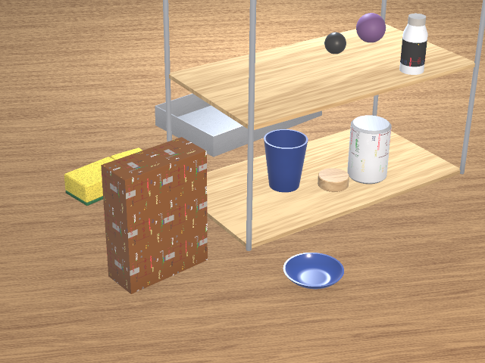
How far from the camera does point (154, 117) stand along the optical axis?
6.671ft

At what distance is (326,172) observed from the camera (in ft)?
5.79

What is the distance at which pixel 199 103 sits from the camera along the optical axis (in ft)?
6.75

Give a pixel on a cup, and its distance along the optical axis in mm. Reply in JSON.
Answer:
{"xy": [285, 159], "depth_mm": 1696}

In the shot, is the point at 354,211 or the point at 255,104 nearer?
the point at 255,104

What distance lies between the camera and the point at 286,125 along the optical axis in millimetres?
1986

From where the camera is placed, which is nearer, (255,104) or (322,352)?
(322,352)

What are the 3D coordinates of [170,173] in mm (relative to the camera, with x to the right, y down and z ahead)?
(-107, -12, 1426)

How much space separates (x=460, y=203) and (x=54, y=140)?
0.81 meters

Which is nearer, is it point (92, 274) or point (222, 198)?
point (92, 274)

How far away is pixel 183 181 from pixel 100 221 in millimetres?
269

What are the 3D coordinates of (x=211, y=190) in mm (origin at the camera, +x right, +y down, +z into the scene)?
(-57, 16, 1743)

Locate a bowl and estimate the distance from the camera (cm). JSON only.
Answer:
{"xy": [313, 270], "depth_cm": 152.5}

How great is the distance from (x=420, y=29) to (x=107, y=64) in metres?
0.91

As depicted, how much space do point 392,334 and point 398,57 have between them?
1.888 feet

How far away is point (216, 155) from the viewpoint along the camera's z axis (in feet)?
6.17

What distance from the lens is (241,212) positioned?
1673 millimetres

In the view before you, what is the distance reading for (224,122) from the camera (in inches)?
79.02

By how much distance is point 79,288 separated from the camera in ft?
4.86
